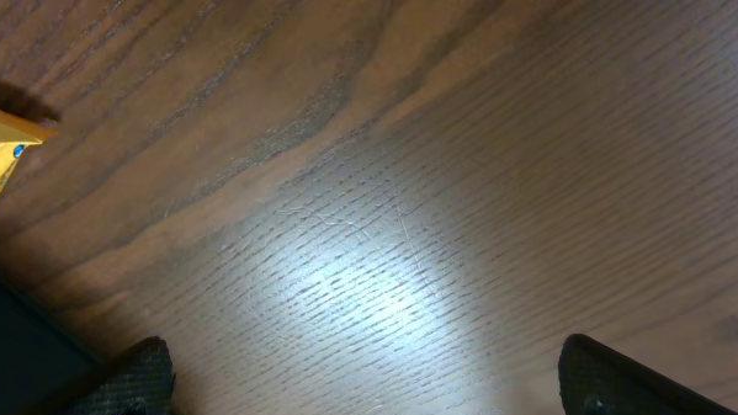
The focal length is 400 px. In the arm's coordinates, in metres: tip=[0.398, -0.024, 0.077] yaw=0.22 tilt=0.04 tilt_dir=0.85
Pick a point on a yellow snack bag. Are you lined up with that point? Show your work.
Yellow snack bag: at (3, 133)
Spot straight below the gripper: (354, 220)
Error right in the picture ~ -0.126 m
Error up in the picture ~ 0.041 m
Picture right, in the arm's axes = (cos(yaw), sin(yaw)) = (cos(0.22), sin(0.22)) = (0.976, 0.218)
Picture up, in the arm's axes = (-sin(yaw), cos(yaw)) = (-0.218, 0.976)
Move = error right * picture right + error up * picture up = -0.126 * (0.976, 0.218) + 0.041 * (-0.218, 0.976) = (-0.132, 0.013) m
New position = tip + move = (0.398, -0.024) + (-0.132, 0.013) = (0.266, -0.011) m
Length of the move = sqrt((-0.132)**2 + 0.013**2) = 0.133 m
Lined up (within 0.02 m)? 0.133 >= 0.02, so no
